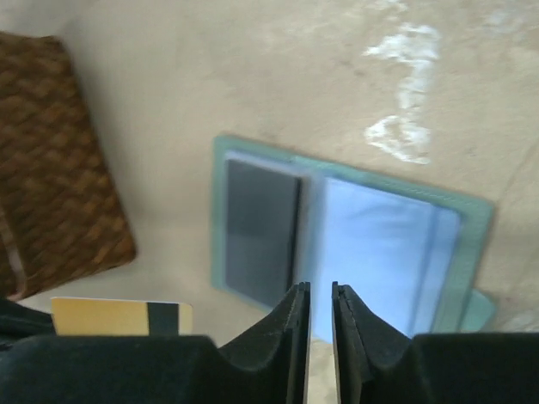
If I flick the woven basket located at (42, 229) sideways toward whichever left-or-right border of the image is closest, does it go left or right?
=> left
To get the orange-yellow credit card located at (82, 315) more centred, should the arm rotate the camera a bit right?
=> no
